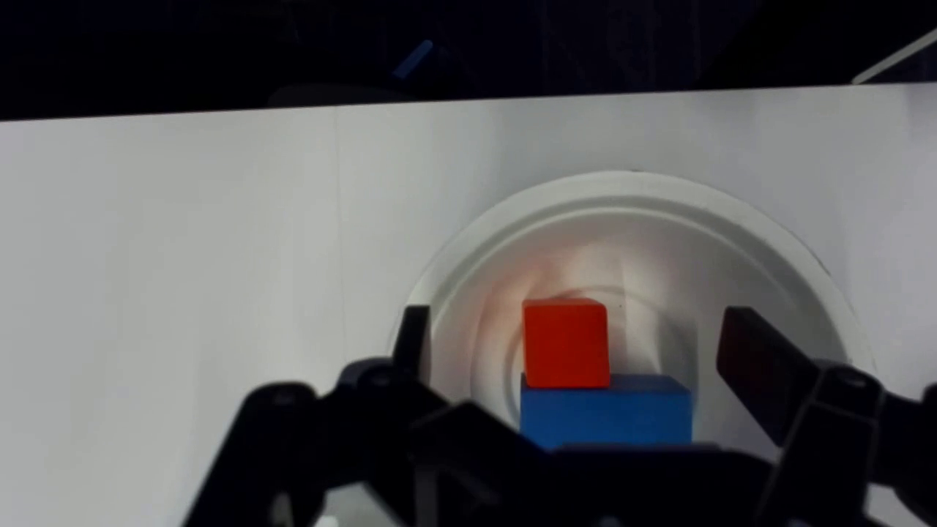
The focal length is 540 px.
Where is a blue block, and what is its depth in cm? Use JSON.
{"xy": [606, 413], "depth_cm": 19.4}
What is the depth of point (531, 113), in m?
0.234
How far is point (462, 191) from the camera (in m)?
0.237
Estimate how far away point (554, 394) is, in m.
0.196
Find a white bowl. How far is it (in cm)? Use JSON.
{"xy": [621, 182], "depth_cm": 19.4}
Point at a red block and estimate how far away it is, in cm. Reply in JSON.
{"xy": [564, 344], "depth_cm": 19.7}
